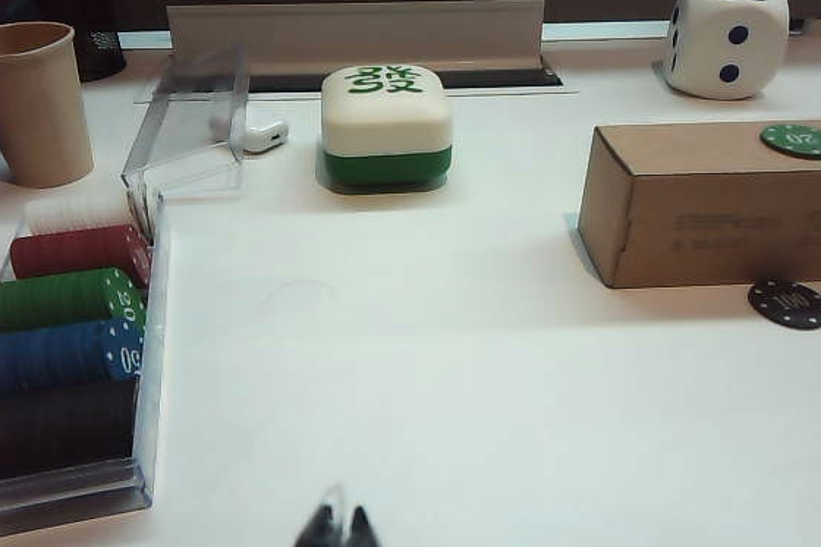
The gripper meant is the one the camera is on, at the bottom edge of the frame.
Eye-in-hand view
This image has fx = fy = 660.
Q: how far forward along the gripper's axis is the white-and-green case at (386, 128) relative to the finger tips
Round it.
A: The white-and-green case at (386, 128) is 34 cm ahead.
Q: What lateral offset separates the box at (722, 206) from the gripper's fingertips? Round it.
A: 17 cm to the right, roughly.
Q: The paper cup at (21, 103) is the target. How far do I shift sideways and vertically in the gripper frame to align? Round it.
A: The sideways and vertical offset from the gripper's axis to the paper cup at (21, 103) is 23 cm to the left and 3 cm down.
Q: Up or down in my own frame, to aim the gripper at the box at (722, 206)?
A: To aim directly at the box at (722, 206), the end effector must shift, in its own frame, down.
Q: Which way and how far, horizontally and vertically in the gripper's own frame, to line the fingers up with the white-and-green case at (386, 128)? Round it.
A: Move 1 cm to the left and 5 cm down.
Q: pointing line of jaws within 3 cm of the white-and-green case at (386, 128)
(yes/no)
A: no
